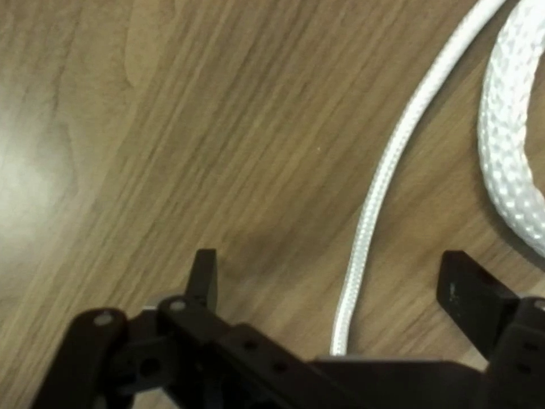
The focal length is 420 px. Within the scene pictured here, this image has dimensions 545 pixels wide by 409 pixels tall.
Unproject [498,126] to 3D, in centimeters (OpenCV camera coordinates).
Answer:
(7.3, -2.5, 13.8)

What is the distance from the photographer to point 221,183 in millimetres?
154

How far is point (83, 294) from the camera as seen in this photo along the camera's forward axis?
17.1 cm

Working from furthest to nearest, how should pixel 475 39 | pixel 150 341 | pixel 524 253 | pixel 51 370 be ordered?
pixel 524 253, pixel 475 39, pixel 150 341, pixel 51 370

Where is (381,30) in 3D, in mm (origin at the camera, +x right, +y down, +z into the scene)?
(35, -56, 137)

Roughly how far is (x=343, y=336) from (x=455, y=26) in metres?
0.120

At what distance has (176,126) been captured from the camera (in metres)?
0.148

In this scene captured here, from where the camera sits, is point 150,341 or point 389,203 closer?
point 150,341

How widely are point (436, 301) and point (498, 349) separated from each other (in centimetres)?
7.9

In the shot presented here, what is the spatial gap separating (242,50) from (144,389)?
0.358ft

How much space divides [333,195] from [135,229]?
7.8 centimetres

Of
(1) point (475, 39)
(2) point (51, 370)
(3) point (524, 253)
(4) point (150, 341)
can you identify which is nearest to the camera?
(2) point (51, 370)

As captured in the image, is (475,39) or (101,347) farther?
(475,39)

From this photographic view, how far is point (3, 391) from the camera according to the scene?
18.9cm

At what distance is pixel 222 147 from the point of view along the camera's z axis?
0.150 m

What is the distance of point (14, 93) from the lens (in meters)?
0.146

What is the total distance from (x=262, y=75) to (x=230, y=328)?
0.281 ft

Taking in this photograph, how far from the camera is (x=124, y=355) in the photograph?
103 millimetres

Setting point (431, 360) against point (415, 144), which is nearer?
point (431, 360)

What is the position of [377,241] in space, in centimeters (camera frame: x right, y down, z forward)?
(4.0, 1.4, 16.2)

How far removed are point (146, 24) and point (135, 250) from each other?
84 millimetres

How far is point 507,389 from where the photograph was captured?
0.078 metres

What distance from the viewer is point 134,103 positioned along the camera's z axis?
146 millimetres
